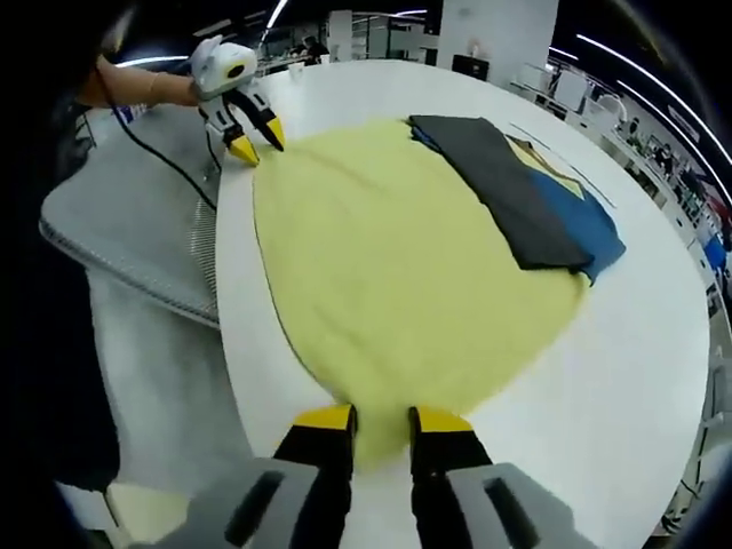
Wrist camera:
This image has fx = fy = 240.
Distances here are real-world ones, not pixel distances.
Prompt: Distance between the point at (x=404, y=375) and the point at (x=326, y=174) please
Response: I'd say 20.6cm.

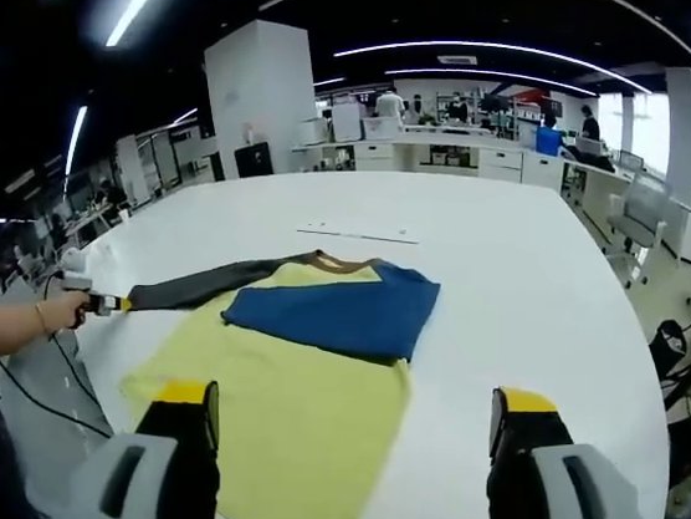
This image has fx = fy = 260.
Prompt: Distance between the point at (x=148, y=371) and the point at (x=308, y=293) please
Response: I'd say 28.5cm.

